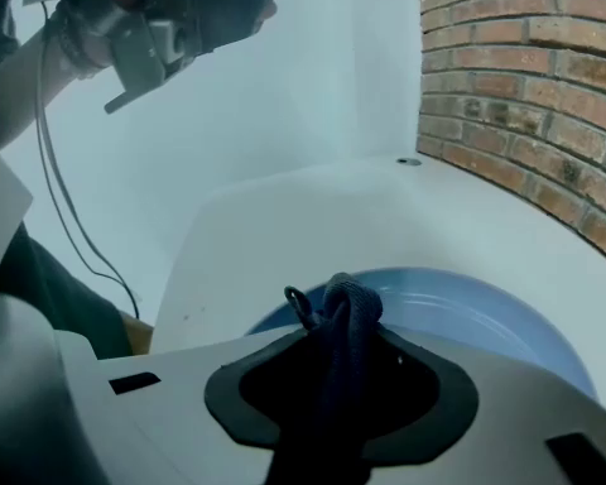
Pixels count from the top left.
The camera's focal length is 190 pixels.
Judging by depth only, is the point at 426,225 nearer to the viewer than the point at 322,144?
A) Yes
B) No
Answer: A) Yes
Not the pixel distance, the real one: how far is the point at 445,77 from the point at 426,225?
A) 20.8 cm
B) 42.5 cm
Answer: B) 42.5 cm
Tell me how far it is between the point at 322,144 and the point at 173,166.
A) 24.3 cm
B) 39.4 cm
Answer: B) 39.4 cm
